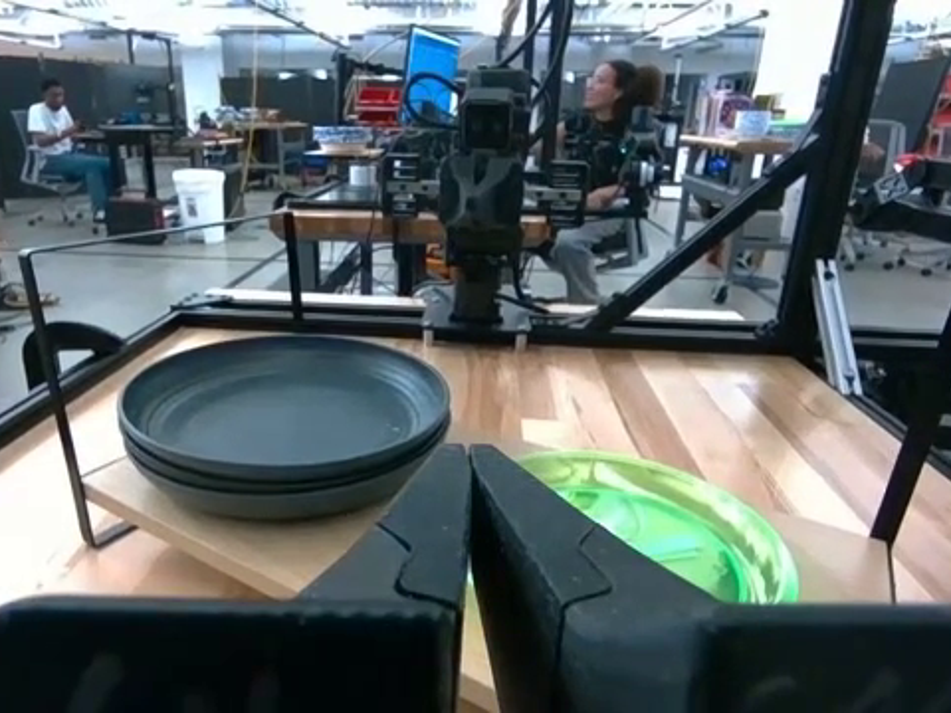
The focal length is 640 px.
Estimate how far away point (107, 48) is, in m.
4.856
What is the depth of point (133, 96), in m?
4.913
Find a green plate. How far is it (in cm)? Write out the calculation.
Location: (676, 515)
Edge pixels: (572, 451), (796, 593)
Span in pixels = √((796 - 572)² + (593 - 451)²) = 265 px
Actual span ≈ 13.4 cm
Depth = focal length · actual span / span in pixels = 640 · 13.4 / 265 = 32.4 cm
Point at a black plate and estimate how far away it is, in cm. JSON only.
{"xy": [266, 407], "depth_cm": 46.9}
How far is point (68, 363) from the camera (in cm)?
66.4
